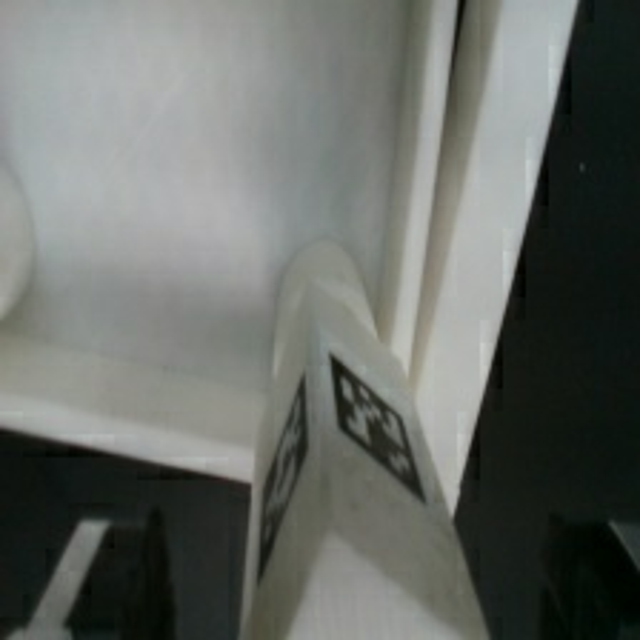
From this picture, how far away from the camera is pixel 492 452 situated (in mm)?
182

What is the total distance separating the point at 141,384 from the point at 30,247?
4.4 centimetres

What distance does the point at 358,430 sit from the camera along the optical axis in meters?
0.09

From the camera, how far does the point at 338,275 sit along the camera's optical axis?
0.15 meters

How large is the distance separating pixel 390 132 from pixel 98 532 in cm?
11.1

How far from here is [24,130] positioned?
0.14m

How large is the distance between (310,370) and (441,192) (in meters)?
0.07

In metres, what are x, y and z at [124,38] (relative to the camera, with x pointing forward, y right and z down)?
(0.142, -0.063, -0.049)

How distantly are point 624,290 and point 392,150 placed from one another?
0.319ft

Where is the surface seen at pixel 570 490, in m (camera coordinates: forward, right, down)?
(0.188, 0.102, 0.041)

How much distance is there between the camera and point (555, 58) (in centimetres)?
12.4

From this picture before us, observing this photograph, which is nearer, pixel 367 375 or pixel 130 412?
pixel 367 375

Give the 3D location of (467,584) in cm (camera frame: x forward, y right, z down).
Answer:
(7.8, 2.5, 2.6)

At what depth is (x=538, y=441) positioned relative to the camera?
0.598ft

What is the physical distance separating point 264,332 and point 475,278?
0.239 ft

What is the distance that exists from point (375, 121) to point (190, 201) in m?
0.06

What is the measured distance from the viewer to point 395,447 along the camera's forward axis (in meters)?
0.09

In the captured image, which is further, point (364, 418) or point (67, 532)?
point (67, 532)

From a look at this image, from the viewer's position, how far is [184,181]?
0.494ft

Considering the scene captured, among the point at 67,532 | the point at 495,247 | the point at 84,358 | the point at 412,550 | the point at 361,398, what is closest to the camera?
the point at 412,550

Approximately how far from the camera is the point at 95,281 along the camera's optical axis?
6.09 inches

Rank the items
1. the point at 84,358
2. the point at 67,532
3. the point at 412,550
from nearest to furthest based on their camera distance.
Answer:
the point at 412,550
the point at 84,358
the point at 67,532

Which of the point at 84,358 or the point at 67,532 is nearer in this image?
the point at 84,358
